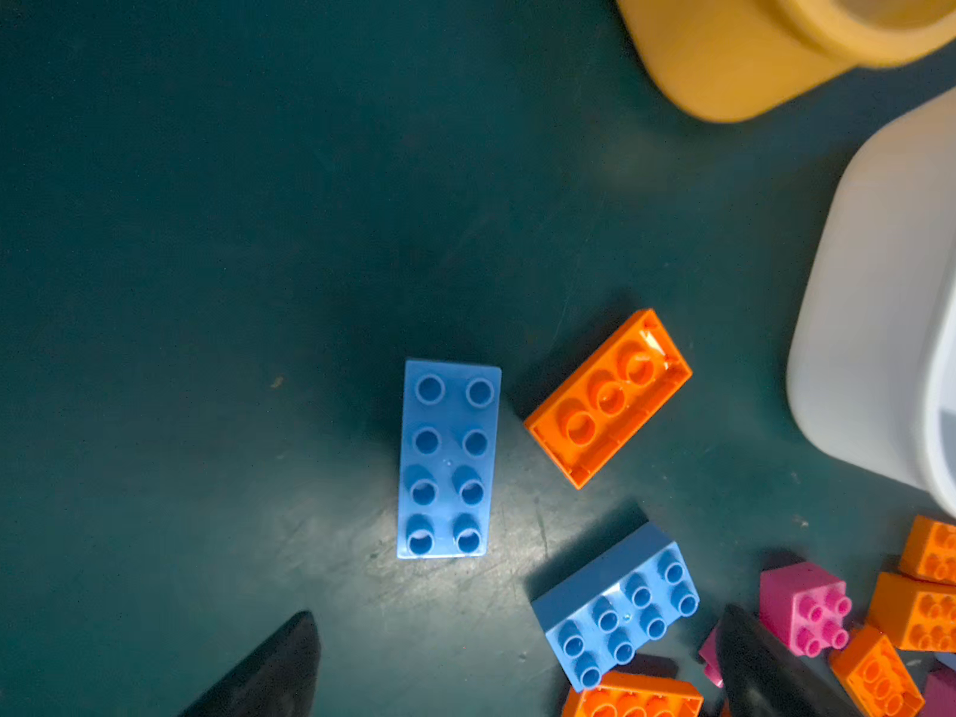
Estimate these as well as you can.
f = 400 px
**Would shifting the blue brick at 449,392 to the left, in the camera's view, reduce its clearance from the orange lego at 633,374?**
no

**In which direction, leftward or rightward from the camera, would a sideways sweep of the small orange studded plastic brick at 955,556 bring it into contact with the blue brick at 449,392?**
leftward

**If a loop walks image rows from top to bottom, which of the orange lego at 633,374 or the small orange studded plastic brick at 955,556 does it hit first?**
the orange lego

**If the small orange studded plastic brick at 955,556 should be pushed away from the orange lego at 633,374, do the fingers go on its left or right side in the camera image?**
left

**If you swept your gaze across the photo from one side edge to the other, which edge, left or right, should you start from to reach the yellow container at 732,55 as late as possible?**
left

